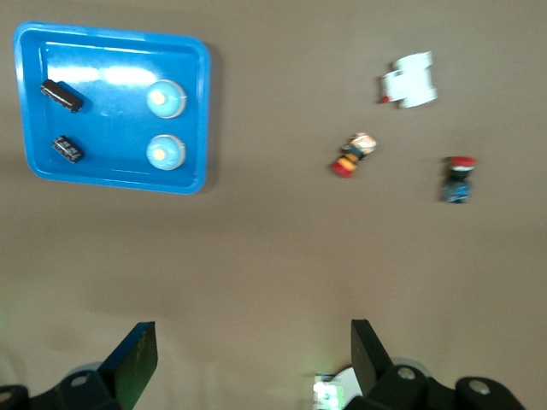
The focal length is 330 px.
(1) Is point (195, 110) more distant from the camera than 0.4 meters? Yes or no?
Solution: yes
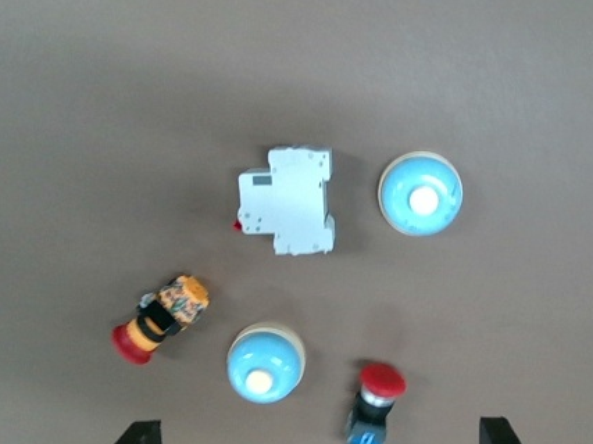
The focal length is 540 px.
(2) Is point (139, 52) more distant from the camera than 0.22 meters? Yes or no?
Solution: yes
